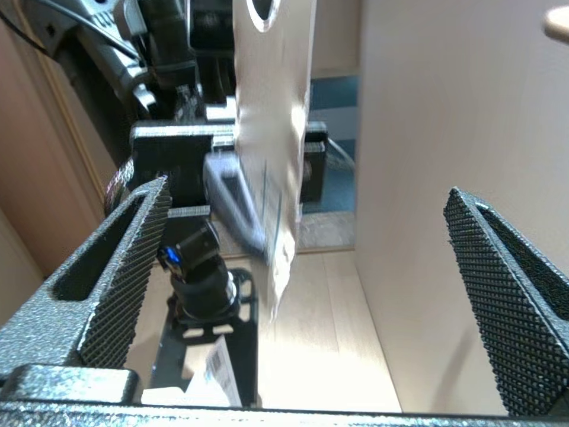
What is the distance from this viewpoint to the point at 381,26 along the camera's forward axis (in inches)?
33.64

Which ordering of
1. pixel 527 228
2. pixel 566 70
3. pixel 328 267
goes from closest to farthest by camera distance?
pixel 566 70
pixel 527 228
pixel 328 267

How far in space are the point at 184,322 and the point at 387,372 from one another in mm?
745

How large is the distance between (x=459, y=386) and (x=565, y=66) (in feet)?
1.744

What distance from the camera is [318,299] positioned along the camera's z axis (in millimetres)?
1251

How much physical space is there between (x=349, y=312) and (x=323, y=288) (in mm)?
120

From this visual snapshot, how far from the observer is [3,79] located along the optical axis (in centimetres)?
102.0

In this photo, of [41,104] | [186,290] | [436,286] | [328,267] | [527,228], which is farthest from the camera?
[328,267]

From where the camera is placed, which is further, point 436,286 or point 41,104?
point 41,104

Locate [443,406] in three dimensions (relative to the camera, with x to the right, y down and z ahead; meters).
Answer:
(0.303, 0.370, 0.738)

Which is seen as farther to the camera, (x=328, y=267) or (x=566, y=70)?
(x=328, y=267)

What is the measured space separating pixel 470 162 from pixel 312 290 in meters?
0.815

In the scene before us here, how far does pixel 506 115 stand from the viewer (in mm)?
458

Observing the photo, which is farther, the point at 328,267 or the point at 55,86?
the point at 328,267

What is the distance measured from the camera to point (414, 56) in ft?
2.324

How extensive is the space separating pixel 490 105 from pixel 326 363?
843 millimetres

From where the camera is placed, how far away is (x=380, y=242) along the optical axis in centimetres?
103.2

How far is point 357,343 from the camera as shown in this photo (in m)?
1.142

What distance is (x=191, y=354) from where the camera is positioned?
0.518 meters

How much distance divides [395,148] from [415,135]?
0.393 ft

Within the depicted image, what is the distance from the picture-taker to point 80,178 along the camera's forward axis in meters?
1.196

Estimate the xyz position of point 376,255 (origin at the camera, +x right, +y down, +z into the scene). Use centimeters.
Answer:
(25.7, 12.1, 109.2)

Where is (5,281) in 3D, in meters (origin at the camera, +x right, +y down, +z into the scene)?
(-0.885, 0.215, 1.174)
